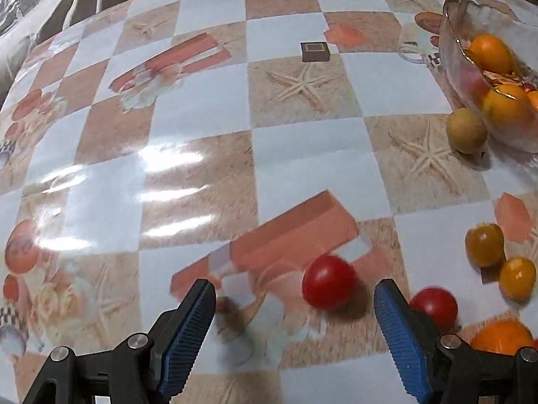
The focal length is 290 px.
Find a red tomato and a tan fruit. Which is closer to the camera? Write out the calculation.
Red tomato: at (329, 282), depth: about 11.1 cm
Tan fruit: at (464, 127), depth: about 13.5 cm
Comparison: 11.1 < 13.5
Closer to the camera: red tomato
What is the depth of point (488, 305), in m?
0.119
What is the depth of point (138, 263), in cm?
13.3
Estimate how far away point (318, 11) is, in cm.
20.7
